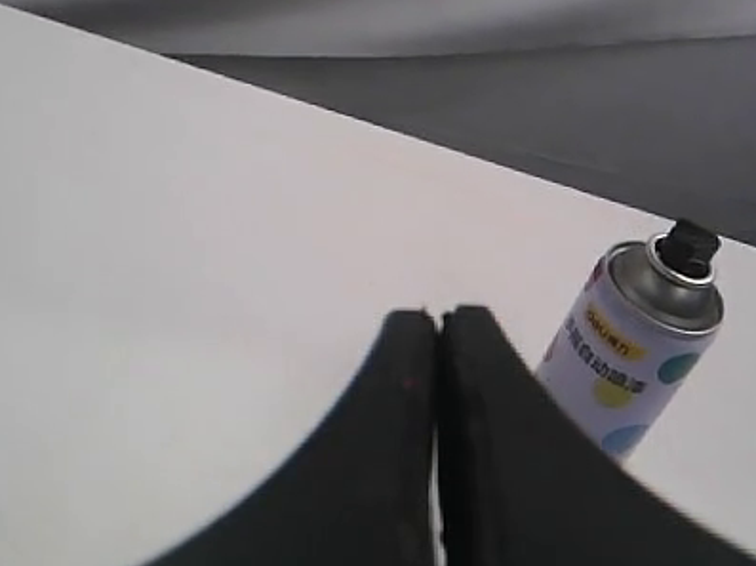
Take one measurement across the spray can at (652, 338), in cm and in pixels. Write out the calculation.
Actual size ≈ 5.7 cm
Endpoints: (583, 288), (692, 367)
Size in the image = √((692 - 583)² + (367 - 288)²) = 135 px
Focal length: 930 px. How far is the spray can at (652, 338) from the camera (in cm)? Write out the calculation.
Depth = focal length × actual size / size in the image = 930 × 5.7 / 135 = 39.3 cm
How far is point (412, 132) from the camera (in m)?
0.989
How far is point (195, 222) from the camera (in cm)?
54.9
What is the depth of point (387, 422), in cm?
9.6
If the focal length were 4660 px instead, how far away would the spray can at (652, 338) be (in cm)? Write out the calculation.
Depth = focal length × actual size / size in the image = 4660 × 5.7 / 135 = 196.8 cm
